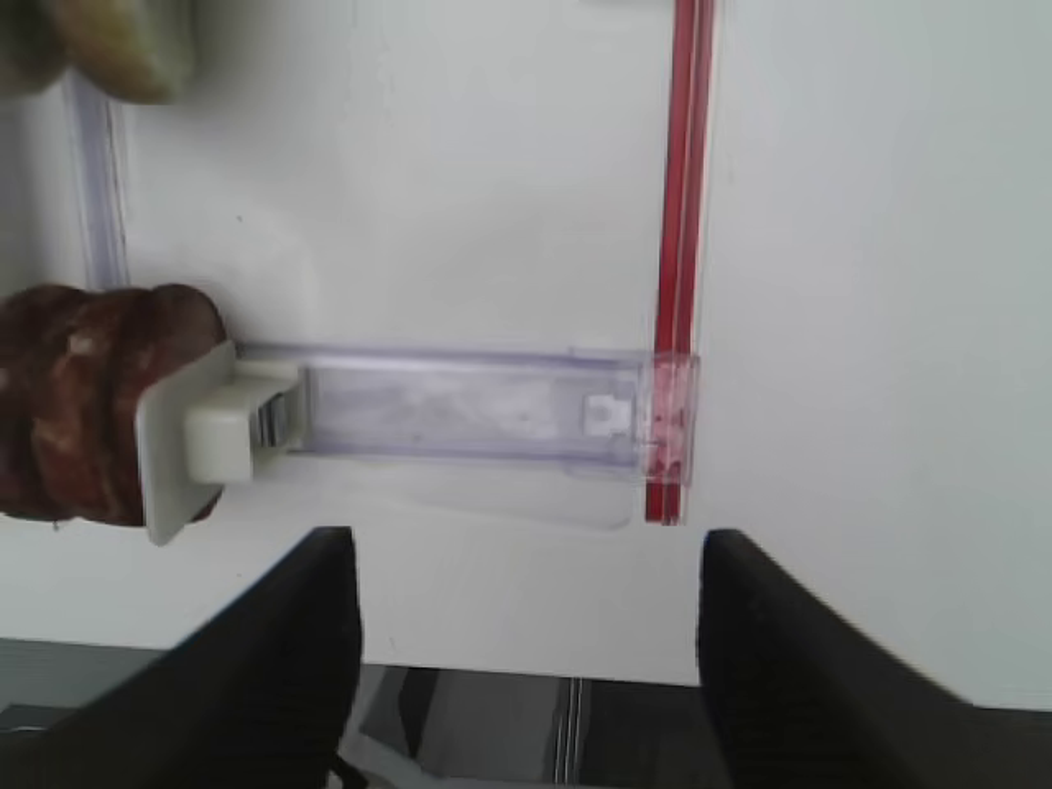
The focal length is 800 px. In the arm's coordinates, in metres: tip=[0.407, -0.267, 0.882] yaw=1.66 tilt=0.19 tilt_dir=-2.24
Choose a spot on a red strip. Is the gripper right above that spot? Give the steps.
Red strip: pixel (692, 40)
Where the gripper would land: (582, 382)
Gap right in the image ~ 0.025 m
Gap up in the image ~ 0.092 m
Image right, in the arm's axes = (cos(yaw), sin(yaw)) = (cos(1.66), sin(1.66)) = (-0.089, 0.996)
Image up, in the arm's axes = (-sin(yaw), cos(yaw)) = (-0.996, -0.089)
Move = gap right * image right + gap up * image up = 0.025 * (-0.089, 0.996) + 0.092 * (-0.996, -0.089) = (-0.094, 0.017) m
Target = tip + move = (0.407, -0.267) + (-0.094, 0.017) = (0.313, -0.250) m
Distance to move = sqrt((-0.094)**2 + 0.017**2) = 0.096 m
Lined up (within 0.02 m)? 0.096 >= 0.02, so no
